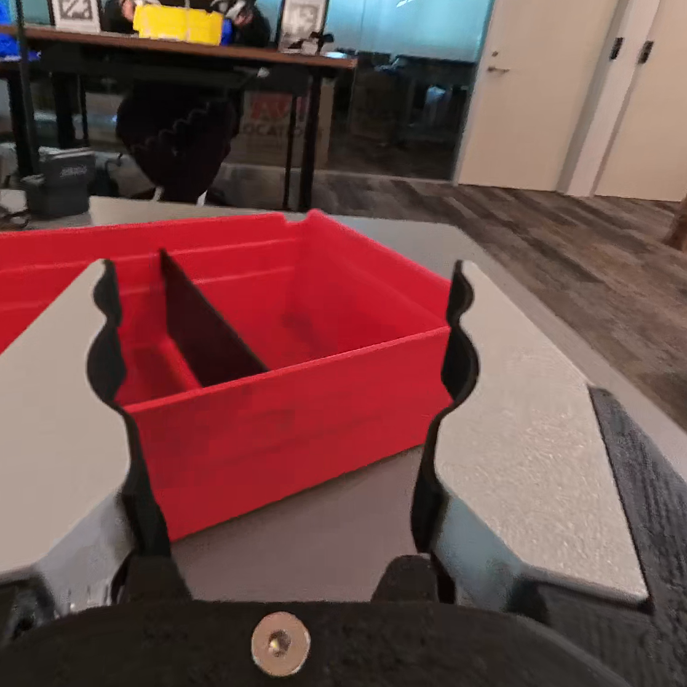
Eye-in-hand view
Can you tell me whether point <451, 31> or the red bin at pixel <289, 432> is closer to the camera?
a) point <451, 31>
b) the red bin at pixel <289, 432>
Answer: b)
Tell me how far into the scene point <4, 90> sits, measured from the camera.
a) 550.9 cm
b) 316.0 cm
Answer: b)
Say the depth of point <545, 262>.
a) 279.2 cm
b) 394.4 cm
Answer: a)
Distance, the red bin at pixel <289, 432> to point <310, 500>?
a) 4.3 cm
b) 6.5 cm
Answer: b)
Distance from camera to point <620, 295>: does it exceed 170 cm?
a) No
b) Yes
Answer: b)
